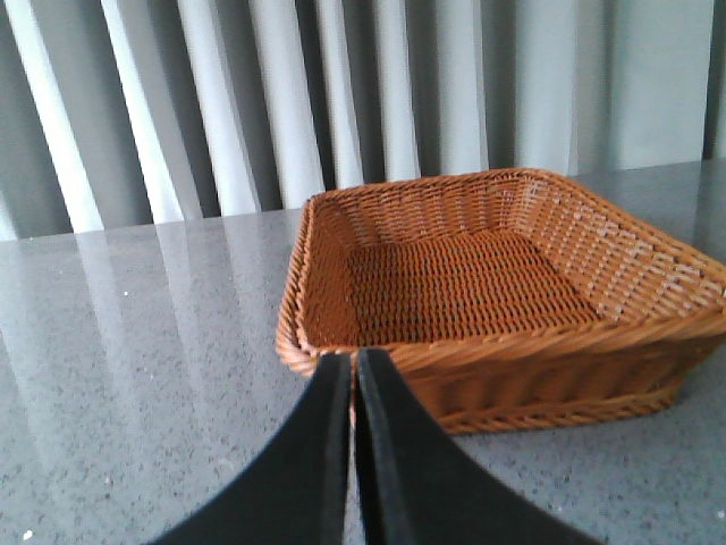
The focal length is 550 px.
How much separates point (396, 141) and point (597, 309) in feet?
1.420

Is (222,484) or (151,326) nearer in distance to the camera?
(222,484)

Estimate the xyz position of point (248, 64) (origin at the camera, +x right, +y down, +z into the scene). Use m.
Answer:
(-0.153, -0.245, 0.747)

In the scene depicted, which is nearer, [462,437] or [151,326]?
[462,437]

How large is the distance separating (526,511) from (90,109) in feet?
2.609

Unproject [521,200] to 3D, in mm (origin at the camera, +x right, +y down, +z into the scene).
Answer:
(155, -46, 548)

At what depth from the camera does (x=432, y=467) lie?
71 millimetres

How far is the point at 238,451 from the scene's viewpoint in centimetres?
30.5

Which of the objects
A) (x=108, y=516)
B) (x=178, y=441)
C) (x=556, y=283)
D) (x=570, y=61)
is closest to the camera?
(x=108, y=516)

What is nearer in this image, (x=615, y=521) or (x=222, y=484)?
(x=615, y=521)

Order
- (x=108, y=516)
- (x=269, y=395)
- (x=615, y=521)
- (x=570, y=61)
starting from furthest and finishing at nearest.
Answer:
(x=570, y=61)
(x=269, y=395)
(x=108, y=516)
(x=615, y=521)

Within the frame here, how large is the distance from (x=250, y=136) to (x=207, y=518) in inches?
29.00

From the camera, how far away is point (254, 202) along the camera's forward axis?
2.558 feet

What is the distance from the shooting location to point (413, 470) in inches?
2.75

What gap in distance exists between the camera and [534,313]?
398 millimetres

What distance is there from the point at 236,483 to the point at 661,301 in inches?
12.90

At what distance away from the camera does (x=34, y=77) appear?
0.701 m

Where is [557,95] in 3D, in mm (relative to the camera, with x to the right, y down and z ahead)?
(255, -199, 737)

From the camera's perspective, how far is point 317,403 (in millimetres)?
90

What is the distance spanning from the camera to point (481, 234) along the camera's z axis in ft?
1.818

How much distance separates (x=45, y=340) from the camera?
1.523ft

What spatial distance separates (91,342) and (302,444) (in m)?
0.431
